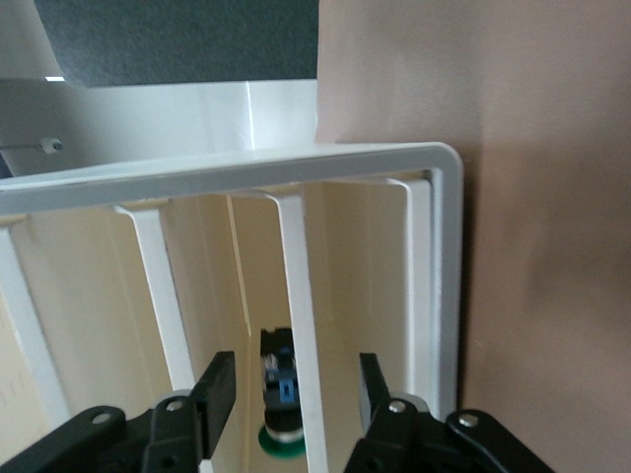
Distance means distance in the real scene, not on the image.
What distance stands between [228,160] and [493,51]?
0.434ft

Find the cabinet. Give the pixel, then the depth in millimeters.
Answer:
[295, 187], 183 millimeters

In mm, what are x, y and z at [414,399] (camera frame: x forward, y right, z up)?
(153, 39, -64)

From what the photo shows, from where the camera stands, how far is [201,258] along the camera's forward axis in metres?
0.281

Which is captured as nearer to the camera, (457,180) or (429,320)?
(457,180)

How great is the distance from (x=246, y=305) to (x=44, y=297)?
396mm

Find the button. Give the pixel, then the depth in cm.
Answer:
(281, 414), 23.4 cm

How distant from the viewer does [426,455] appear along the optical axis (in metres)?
0.105

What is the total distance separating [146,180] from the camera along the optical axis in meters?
0.171

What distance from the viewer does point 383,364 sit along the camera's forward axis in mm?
289

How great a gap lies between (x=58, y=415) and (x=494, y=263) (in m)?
0.230

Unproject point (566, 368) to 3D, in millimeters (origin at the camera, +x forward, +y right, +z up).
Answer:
(141, 93, -48)

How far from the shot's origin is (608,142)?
4.58 inches

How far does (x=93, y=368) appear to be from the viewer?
8.58 inches

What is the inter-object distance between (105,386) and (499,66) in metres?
0.271

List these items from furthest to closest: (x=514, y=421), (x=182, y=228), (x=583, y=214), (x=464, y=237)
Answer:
(x=182, y=228), (x=464, y=237), (x=514, y=421), (x=583, y=214)

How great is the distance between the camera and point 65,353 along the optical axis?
19.6 cm

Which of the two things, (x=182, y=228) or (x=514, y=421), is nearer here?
(x=514, y=421)

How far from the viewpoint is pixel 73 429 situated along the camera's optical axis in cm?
10.1
